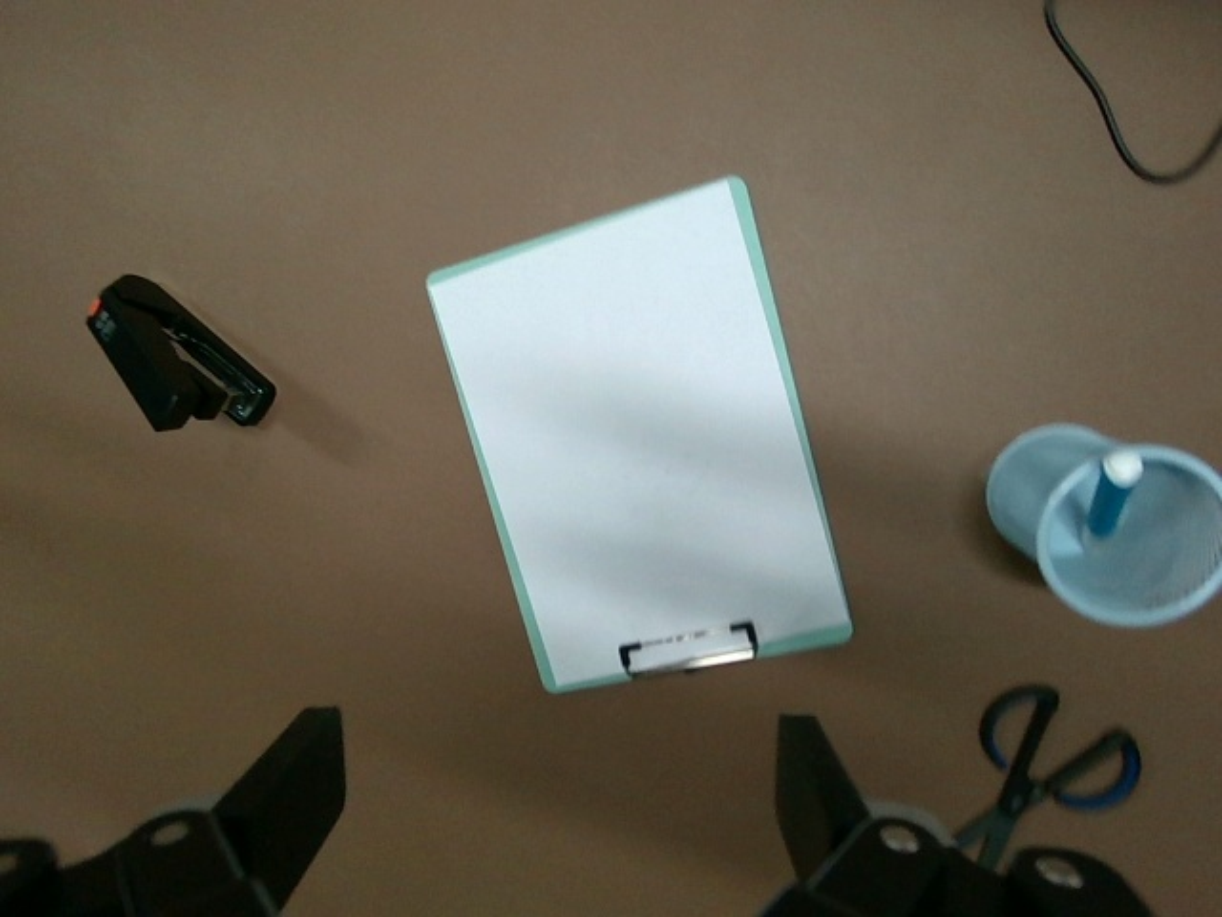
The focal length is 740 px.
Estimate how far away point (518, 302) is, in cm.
49.7
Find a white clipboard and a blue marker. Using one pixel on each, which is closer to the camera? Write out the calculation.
White clipboard: pixel (642, 430), depth ≈ 49.4 cm
Blue marker: pixel (1110, 491), depth ≈ 35.6 cm
Compare the depths: 35.6 < 49.4
Closer to the camera: blue marker
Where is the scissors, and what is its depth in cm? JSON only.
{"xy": [1020, 765], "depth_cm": 47.8}
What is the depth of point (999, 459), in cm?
45.2
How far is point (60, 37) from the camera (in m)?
0.532
